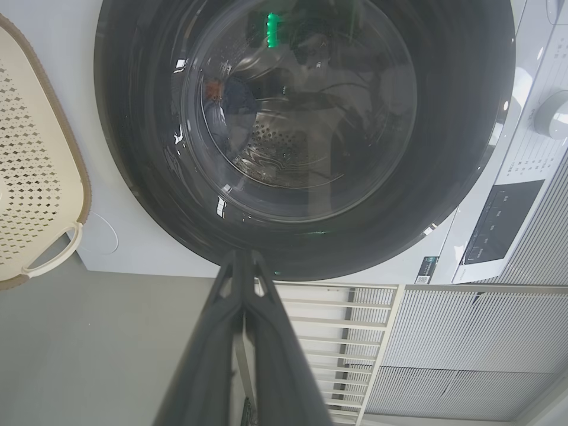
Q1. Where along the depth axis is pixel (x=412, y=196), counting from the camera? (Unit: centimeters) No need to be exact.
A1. Roughly 38 cm from the viewpoint.

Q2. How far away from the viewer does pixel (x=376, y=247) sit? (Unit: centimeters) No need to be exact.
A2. Around 42 cm.

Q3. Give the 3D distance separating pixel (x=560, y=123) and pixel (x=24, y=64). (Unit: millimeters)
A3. Around 637 mm, point to point.

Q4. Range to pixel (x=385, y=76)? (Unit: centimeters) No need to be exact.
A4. 36 cm or so.

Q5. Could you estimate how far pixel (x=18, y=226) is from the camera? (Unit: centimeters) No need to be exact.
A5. That's 38 cm.

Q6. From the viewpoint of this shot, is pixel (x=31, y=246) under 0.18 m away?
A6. no

